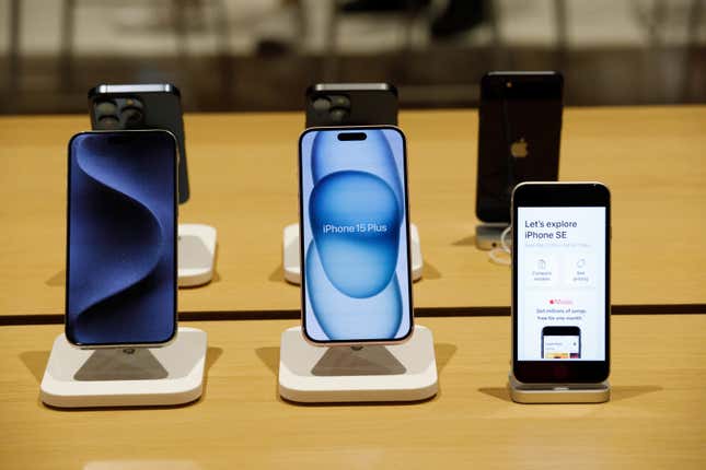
the iphone se at pixel (560, 283)_width:
68 millimeters
the smartphone at pixel (354, 235) est. width:
79 millimeters
the blue phone at pixel (120, 239) width estimate:
77 millimeters
